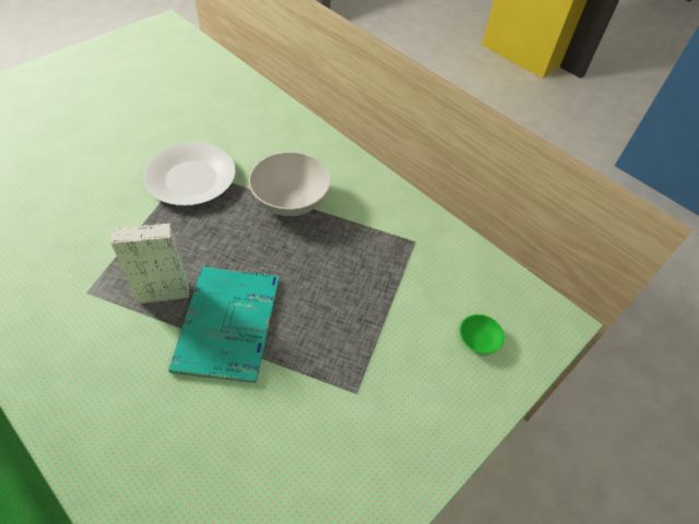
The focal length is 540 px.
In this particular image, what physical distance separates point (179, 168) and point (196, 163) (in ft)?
0.128

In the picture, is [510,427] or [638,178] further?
[638,178]

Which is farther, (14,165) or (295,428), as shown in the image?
(14,165)

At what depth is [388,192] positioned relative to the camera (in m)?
1.236

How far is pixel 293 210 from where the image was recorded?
1.103 meters

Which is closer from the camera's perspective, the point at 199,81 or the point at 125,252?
the point at 125,252

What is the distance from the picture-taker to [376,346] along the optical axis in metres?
0.996

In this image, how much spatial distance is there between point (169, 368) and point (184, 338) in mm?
59

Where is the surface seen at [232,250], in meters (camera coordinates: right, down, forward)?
(-0.239, -0.023, 1.108)

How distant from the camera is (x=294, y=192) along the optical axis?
1.211 meters

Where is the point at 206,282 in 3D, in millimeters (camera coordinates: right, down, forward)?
(-273, 39, 1043)

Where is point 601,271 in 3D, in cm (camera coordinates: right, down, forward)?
(51.0, 1.9, 110.3)

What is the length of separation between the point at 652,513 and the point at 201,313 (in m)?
1.328

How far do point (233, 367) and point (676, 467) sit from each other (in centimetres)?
135.2

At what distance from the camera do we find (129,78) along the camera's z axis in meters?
1.434

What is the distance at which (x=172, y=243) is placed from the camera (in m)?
0.904

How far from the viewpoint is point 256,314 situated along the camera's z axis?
1006mm

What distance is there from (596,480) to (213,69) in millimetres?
1553

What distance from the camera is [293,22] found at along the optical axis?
1.400 metres

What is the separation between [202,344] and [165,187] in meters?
0.414

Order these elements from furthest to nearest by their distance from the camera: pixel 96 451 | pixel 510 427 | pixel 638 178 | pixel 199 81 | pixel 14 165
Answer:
pixel 638 178
pixel 199 81
pixel 14 165
pixel 510 427
pixel 96 451

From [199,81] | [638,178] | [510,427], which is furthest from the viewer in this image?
[638,178]

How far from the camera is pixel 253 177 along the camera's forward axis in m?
1.167
